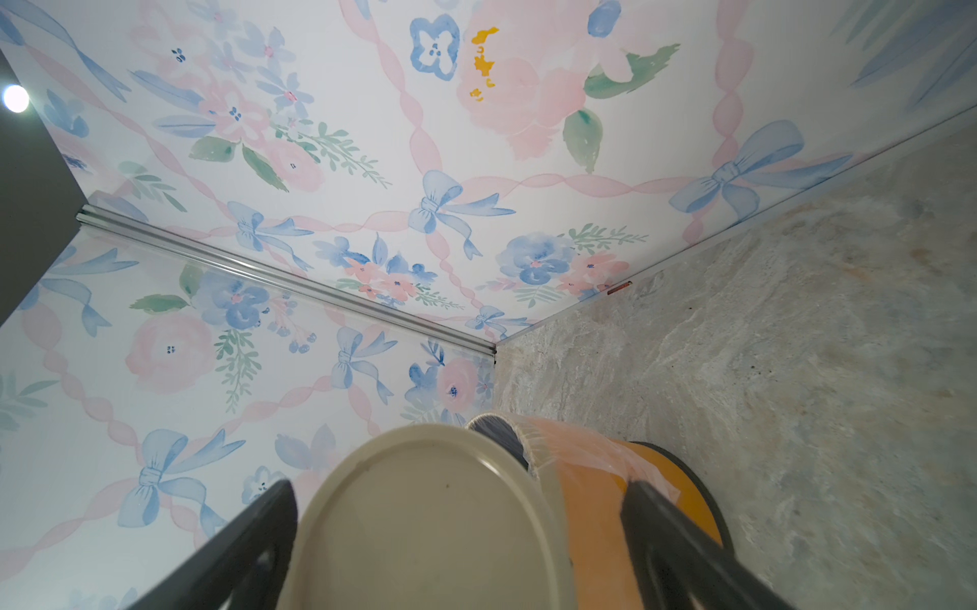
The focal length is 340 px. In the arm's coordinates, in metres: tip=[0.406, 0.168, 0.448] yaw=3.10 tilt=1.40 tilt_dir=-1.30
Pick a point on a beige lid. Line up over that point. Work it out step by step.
Beige lid: at (429, 528)
Where the gripper would land: (474, 501)
Gap right in the picture: about -0.012 m
Gap up in the picture: about -0.005 m
Picture right, in the arm's axes = (cos(yaw), sin(yaw)) = (cos(3.10), sin(3.10)) = (-0.999, 0.042)
Picture up, in the arm's axes = (-sin(yaw), cos(yaw)) = (-0.042, -0.999)
Move = gap right * picture right + gap up * picture up = -0.012 * (-0.999, 0.042) + (-0.005) * (-0.042, -0.999) = (0.012, 0.004) m
Goal = tip + move = (0.406, 0.168) + (0.012, 0.004) = (0.418, 0.172) m
Distance to move = sqrt(0.012^2 + 0.004^2) = 0.013 m
Lined up already (within 0.02 m)? 0.013 < 0.02, so yes
